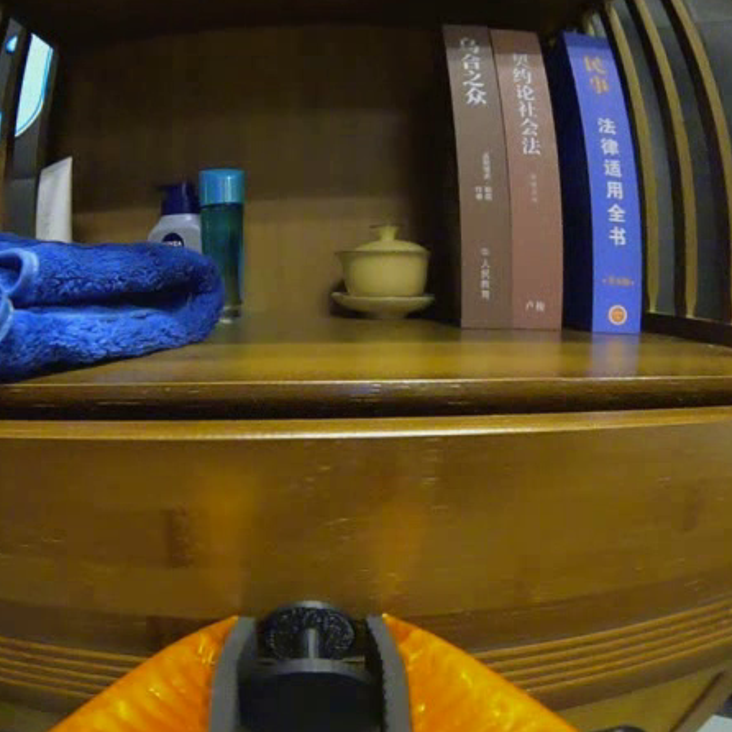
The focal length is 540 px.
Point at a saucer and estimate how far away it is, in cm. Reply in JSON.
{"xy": [388, 307], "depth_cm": 39.7}
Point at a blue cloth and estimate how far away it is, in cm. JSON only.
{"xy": [36, 324], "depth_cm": 17.2}
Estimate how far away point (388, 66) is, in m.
0.423
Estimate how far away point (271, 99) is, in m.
0.431
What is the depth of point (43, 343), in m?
0.173
